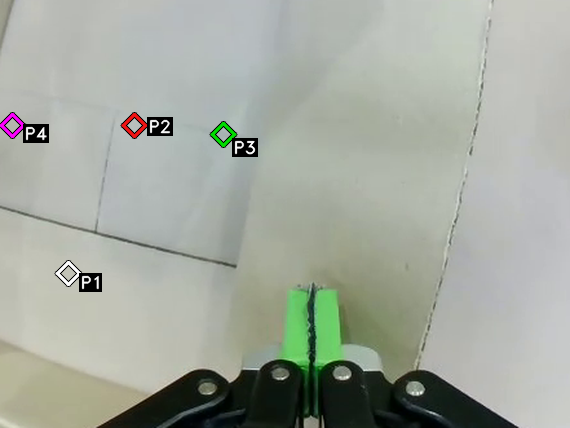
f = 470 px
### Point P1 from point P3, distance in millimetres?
168 mm

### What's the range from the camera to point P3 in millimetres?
330 mm

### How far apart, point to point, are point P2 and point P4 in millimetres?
113 mm

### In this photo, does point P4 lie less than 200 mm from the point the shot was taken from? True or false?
false

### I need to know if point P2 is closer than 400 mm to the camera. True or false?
true

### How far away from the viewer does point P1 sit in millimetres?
348 mm

